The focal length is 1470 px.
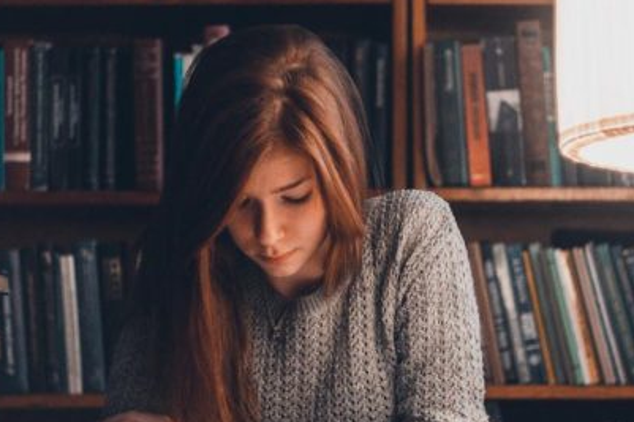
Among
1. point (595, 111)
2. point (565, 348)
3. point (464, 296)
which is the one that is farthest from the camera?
point (565, 348)

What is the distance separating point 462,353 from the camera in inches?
69.9

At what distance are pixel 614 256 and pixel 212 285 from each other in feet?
2.54

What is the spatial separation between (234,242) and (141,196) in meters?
0.48

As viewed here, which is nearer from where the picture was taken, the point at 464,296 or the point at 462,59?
the point at 464,296

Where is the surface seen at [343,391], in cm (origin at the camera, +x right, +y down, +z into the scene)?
(3, 23, 183)

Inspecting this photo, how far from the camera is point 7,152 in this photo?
235 cm

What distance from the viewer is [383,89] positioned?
2.33m

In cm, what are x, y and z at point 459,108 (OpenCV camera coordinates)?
(22, -16, 230)

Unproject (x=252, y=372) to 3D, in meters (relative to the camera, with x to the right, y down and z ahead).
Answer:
(-0.08, 0.20, 1.85)

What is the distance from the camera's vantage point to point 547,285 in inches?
90.4

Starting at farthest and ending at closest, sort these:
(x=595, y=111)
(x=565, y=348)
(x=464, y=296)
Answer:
1. (x=565, y=348)
2. (x=464, y=296)
3. (x=595, y=111)

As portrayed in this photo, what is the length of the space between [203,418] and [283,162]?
0.32 meters

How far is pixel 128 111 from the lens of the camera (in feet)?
7.78

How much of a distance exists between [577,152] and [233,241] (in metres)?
0.47

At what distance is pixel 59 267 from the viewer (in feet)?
7.66

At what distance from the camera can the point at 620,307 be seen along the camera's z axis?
2.29 metres

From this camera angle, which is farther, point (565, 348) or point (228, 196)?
point (565, 348)

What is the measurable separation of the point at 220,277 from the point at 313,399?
7.6 inches

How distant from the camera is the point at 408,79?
2.33 m

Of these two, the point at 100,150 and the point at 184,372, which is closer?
the point at 184,372

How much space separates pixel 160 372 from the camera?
1758mm

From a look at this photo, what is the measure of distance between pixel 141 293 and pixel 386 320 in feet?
1.01
